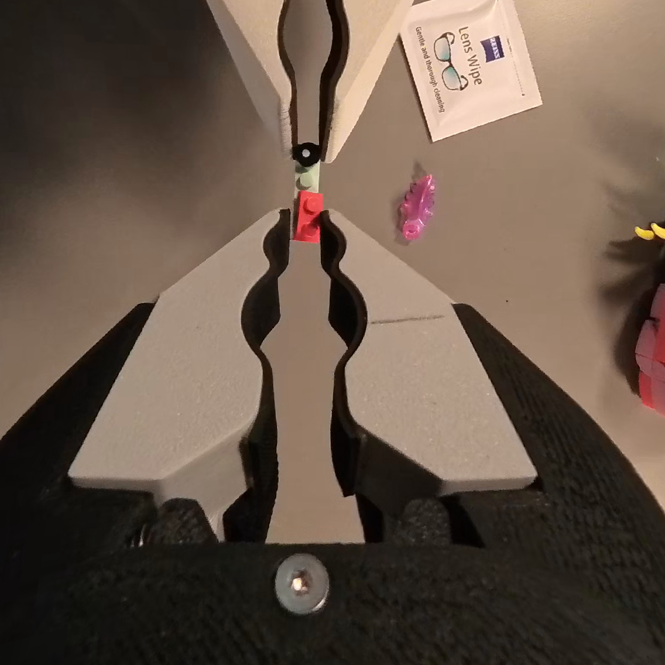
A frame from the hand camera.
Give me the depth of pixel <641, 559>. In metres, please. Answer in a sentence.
It's 0.063m away.
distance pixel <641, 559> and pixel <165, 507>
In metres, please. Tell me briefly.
Around 0.058m, point to point.
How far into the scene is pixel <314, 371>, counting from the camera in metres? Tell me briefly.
Depth: 0.211m.
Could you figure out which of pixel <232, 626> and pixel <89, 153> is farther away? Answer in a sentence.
The farther one is pixel <89, 153>.
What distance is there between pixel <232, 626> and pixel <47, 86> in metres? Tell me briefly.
roughly 0.203m
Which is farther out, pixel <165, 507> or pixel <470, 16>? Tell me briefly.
Pixel <470, 16>, by depth.
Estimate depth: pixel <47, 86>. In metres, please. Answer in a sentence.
The depth is 0.171m.
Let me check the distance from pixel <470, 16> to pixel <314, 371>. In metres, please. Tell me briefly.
Around 0.164m.
